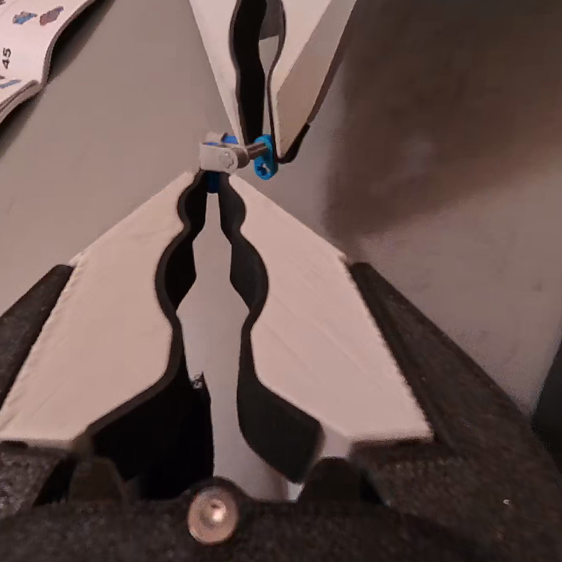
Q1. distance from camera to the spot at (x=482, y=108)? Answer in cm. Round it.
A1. 20cm, roughly.

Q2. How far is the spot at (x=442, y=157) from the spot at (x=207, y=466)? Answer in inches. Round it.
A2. I'd say 6in.

